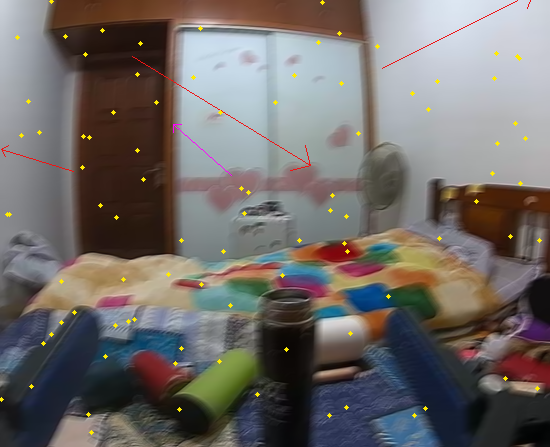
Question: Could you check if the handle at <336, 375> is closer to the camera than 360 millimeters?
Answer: no

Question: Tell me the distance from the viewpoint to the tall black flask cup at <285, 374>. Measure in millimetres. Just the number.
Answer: 324

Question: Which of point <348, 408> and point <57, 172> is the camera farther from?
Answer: point <57, 172>

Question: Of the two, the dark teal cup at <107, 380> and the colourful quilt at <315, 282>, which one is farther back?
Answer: colourful quilt

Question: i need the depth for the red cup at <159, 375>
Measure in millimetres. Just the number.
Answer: 443

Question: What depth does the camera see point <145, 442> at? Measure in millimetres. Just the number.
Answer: 353

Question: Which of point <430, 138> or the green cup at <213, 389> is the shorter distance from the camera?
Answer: green cup at <213, 389>

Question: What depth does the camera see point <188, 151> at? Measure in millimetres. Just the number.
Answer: 2345

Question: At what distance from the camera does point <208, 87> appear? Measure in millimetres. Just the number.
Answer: 2311

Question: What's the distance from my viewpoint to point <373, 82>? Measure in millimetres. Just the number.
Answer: 2528

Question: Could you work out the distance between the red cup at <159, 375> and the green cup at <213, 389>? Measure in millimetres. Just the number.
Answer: 90

